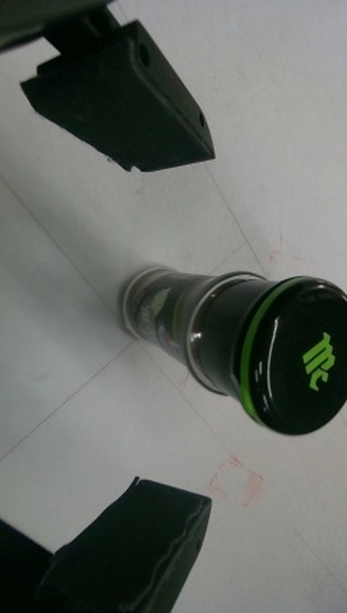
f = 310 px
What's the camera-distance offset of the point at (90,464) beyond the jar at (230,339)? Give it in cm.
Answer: 8.9
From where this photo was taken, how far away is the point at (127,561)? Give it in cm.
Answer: 6.1
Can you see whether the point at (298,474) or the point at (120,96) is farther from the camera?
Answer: point at (298,474)
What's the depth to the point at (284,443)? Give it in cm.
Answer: 23.7
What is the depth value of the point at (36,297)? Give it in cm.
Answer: 14.8
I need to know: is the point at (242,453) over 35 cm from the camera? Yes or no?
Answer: no
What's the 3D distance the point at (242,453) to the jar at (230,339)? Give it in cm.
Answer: 17.0
